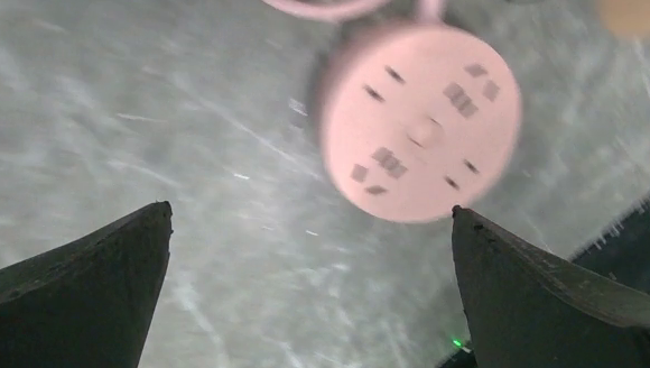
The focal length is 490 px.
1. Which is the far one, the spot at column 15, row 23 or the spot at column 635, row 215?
the spot at column 635, row 215
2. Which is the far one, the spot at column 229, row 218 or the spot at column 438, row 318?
the spot at column 438, row 318
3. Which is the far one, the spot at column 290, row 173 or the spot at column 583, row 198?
the spot at column 583, row 198
